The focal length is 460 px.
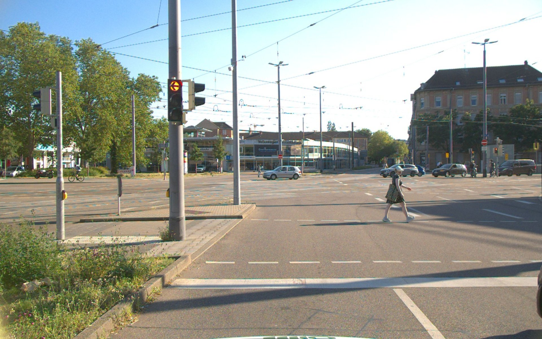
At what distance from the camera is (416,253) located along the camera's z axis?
826 cm

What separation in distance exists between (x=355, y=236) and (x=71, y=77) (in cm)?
5744

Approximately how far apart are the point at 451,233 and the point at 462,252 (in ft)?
8.67

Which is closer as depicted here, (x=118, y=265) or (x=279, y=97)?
(x=118, y=265)

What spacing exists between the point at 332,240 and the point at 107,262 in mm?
5097

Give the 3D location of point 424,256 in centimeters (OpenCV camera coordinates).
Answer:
(261, 150, 796)

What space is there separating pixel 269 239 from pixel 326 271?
10.4 feet

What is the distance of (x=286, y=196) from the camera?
2244 cm

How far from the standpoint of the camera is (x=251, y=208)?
50.4 feet

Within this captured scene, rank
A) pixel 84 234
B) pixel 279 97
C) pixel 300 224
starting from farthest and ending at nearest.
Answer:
pixel 279 97, pixel 300 224, pixel 84 234

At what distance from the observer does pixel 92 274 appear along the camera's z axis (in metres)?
5.70

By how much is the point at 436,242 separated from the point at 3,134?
228 feet

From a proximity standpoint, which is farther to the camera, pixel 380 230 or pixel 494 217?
pixel 494 217

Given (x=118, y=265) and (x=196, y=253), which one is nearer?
(x=118, y=265)

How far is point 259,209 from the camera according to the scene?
16.1 metres

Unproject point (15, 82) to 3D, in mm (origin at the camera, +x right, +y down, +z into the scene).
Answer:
(-34662, -10649, 60773)

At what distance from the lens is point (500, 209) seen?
17.3 metres

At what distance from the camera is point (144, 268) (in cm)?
593

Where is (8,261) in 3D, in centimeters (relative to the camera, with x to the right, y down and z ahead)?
(-325, 110, 555)

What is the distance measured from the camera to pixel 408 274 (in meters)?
6.67

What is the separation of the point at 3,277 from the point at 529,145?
288 ft

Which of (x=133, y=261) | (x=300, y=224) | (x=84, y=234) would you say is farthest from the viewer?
(x=300, y=224)

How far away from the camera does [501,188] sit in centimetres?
2974
